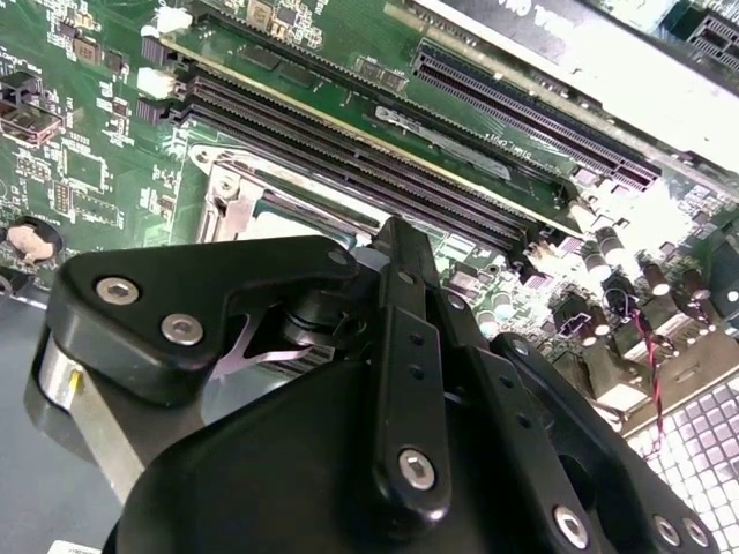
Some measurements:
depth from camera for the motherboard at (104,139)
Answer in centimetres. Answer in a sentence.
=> In camera coordinates, the motherboard at (104,139) has a depth of 17.7 centimetres.
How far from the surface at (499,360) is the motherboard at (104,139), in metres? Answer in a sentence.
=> As the crow flies, the motherboard at (104,139) to the surface at (499,360) is 0.169 metres.
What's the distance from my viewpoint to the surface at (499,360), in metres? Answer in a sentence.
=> The distance between the lens and the surface at (499,360) is 0.100 metres.
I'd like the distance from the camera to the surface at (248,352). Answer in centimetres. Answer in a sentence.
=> From where the picture was taken, the surface at (248,352) is about 10.3 centimetres away.
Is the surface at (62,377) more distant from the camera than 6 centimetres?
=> Yes.
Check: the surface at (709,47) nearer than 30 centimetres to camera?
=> Yes.
